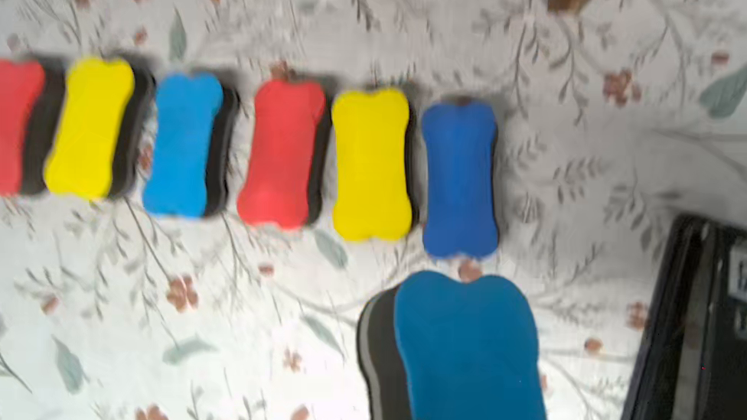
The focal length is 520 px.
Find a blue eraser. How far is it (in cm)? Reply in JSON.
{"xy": [457, 127], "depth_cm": 25.0}
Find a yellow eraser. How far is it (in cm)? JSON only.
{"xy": [370, 114], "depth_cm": 25.8}
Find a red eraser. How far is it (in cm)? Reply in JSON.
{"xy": [278, 194], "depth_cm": 25.7}
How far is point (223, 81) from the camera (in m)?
0.293
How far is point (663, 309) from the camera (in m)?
0.240
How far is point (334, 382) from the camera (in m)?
0.262
